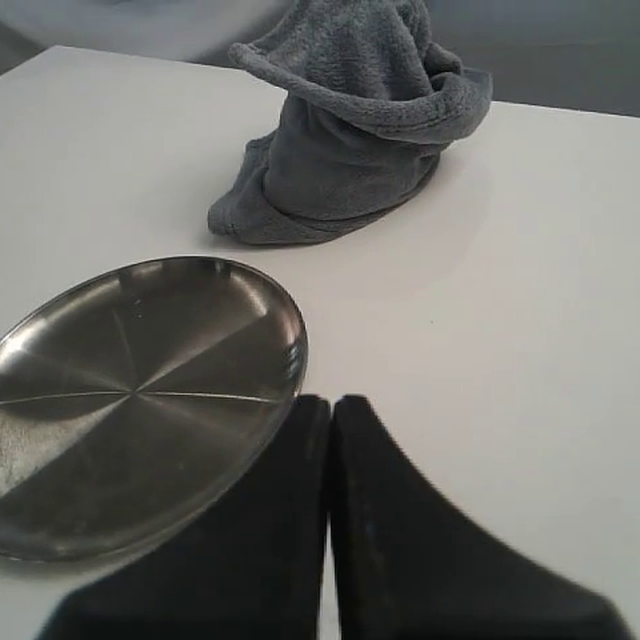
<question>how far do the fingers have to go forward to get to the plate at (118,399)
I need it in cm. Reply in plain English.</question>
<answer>Counting only the direction the gripper points, the plate at (118,399) is ahead of the jaw tips by 31.3 centimeters.</answer>
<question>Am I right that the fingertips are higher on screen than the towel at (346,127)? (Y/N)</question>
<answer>N.</answer>
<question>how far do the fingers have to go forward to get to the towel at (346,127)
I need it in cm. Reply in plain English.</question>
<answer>Counting only the direction the gripper points, the towel at (346,127) is ahead of the jaw tips by 41.0 centimeters.</answer>
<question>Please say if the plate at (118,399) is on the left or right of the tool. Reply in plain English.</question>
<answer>Measured against the claw, the plate at (118,399) lies left.</answer>
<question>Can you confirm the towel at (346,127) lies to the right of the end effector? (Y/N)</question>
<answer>Y</answer>
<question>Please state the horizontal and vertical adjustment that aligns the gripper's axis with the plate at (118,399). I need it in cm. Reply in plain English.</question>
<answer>The in-plane displacement from the gripper axis to the plate at (118,399) amounts to 14.4 centimeters left and 16.0 centimeters down.</answer>
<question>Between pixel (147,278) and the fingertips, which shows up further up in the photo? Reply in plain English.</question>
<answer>Pixel (147,278) is further up in the photo.</answer>
